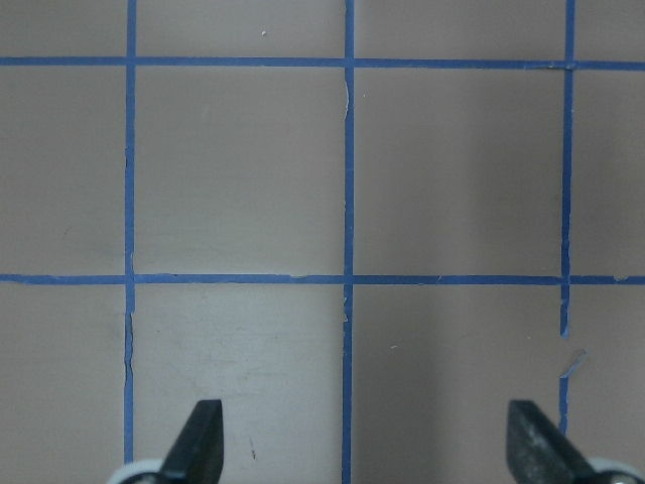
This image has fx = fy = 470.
Where along the depth axis is the spot at pixel (x=50, y=109), counting from the camera in m? Reply in plain English.
Maybe 0.497 m.
Guess how far the spot at pixel (x=559, y=120) is from the lens. Give it in m. Reply in plain English.
That's 0.507 m.
What depth does the camera see the spot at pixel (x=548, y=37) at in m? Reply in plain English.
Roughly 0.501 m from the viewpoint.
Say the depth of the spot at pixel (x=162, y=248). Give it in m. Reply in plain English.
I'd say 0.509 m.
Tell me how far into the scene the spot at pixel (x=530, y=262) sits, measured from the camera. Give it in m. Reply in plain English.
Estimated at 0.519 m.
Work out how far the spot at pixel (x=359, y=96) is from the camera's viewpoint. Give it in m. Reply in plain English.
The depth is 0.502 m.
How far does the camera sit from the spot at pixel (x=623, y=333) in m? Reply in plain English.
Maybe 0.528 m.
